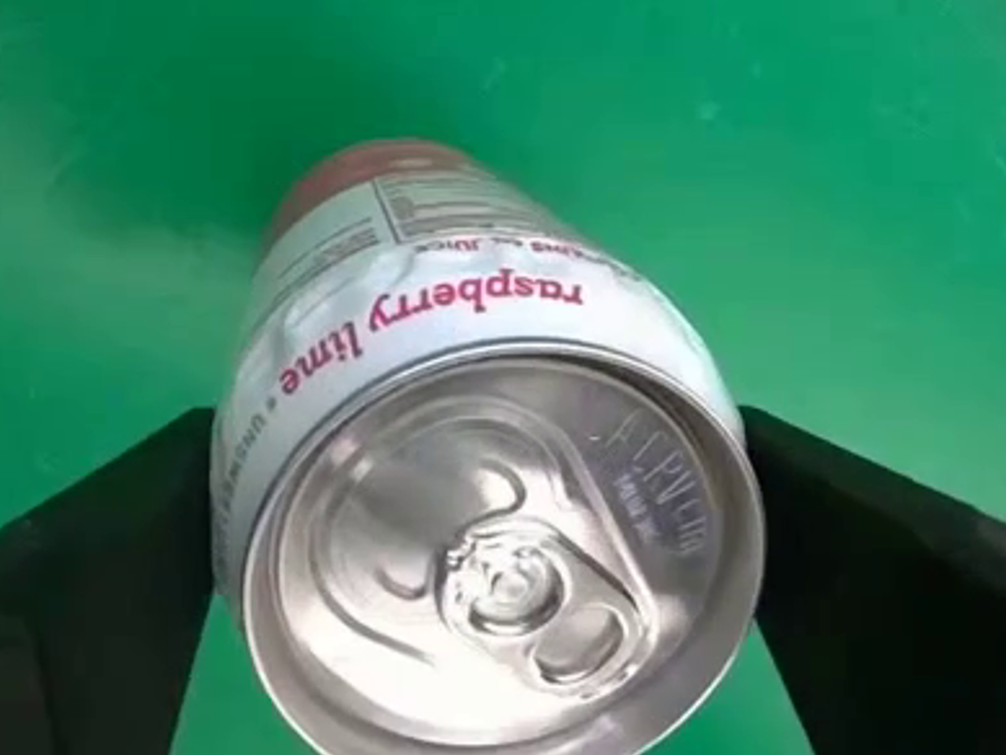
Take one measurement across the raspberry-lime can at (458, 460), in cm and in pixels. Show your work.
True span ≈ 5.5 cm
Opposite edges: (210, 460), (748, 460)
Apparent span = 748 - 210 = 538 px
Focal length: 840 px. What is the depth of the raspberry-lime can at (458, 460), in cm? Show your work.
Depth = focal length × true span / apparent span = 840 × 5.5 / 538 = 8.6 cm
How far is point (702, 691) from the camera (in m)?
0.092
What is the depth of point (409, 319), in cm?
8.2
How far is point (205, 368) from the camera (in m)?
0.198
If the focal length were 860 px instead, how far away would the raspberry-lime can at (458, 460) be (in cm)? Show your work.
Depth = focal length × true span / apparent span = 860 × 5.5 / 538 = 8.8 cm
